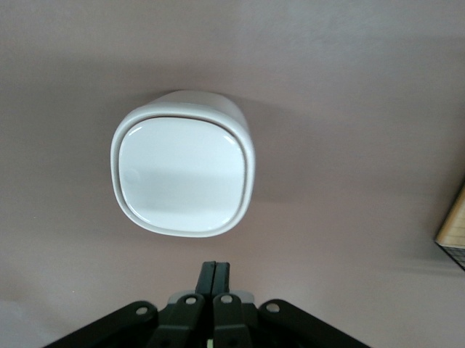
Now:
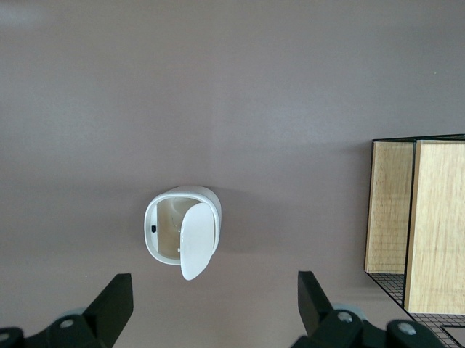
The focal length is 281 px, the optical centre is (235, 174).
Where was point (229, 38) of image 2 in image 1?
out of view
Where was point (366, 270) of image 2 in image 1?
[440, 243]
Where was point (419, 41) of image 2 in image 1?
out of view
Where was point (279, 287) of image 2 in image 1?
[311, 250]
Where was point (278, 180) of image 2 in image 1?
[348, 97]
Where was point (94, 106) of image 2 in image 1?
out of view
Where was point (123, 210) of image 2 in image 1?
[79, 122]
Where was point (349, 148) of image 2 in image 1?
out of view
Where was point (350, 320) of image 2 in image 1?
on the gripper
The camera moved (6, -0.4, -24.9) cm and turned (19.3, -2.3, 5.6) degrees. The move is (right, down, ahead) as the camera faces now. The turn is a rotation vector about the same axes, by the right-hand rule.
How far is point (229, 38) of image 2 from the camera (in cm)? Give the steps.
Match in image 1: out of view, so can't triangulate
Estimated depth ≈ 58.6 cm
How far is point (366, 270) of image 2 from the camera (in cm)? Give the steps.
Match in image 1: (440, 243)
Lens distortion: small
With the camera's turn undone = (440, 243) rotated by (-19.3, 2.3, -5.6) degrees = (502, 335)
Shift in x = 502 - 366 = 136 px
Pixels from centre = 502 - 235 = 267 px
Depth = (focal length × move right - pixels from centre × move ahead) / shift = (281 × 6 - 267 × (-24.9)) / 136 = (1686 - (-6648.3)) / 136 = 8334.3 / 136 = 61.3 cm
